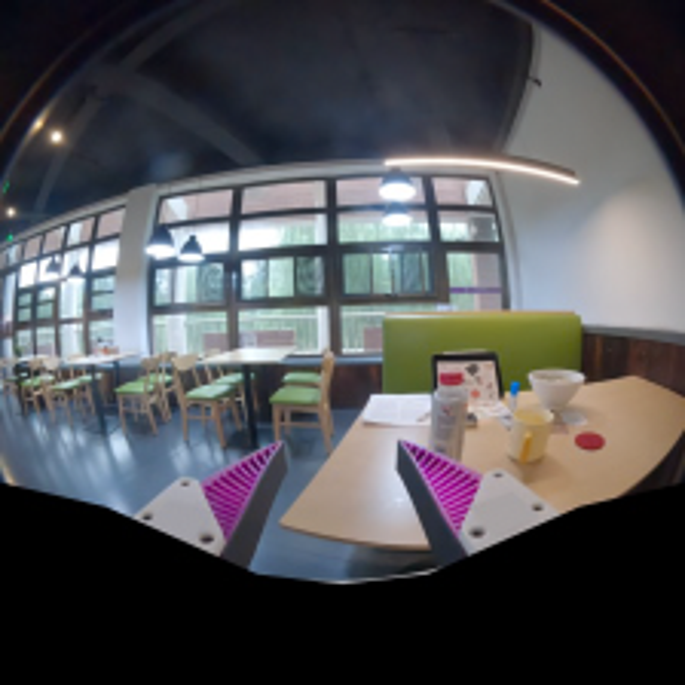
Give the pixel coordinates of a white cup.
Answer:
(448, 423)

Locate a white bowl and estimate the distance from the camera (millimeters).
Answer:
[558, 392], 523 millimeters

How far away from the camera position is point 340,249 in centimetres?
322.5

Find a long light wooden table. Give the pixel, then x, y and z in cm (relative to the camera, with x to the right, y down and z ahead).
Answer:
(383, 466), at (7.3, 23.2, 45.4)

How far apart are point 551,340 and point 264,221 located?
341.1 centimetres

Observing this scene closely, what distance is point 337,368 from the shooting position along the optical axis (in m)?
2.993

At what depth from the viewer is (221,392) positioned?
2.098 m

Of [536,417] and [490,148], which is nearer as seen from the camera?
[536,417]

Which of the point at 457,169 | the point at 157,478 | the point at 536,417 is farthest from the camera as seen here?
the point at 457,169

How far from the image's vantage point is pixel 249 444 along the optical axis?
2.028 meters

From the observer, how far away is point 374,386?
9.703 ft

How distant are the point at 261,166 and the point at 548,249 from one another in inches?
142.24

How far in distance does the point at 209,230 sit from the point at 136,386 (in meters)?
2.241

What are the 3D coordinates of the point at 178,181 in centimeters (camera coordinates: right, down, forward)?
(-239.0, -229.9, 275.9)

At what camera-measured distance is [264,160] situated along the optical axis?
2.837 meters

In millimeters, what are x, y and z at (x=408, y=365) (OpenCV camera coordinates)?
(353, 135, 1445)

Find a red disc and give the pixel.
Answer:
(591, 441)

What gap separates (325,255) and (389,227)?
2.948 feet

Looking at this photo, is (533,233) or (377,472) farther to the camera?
(533,233)

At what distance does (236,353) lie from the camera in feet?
8.196

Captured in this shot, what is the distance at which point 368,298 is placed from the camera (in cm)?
322.1
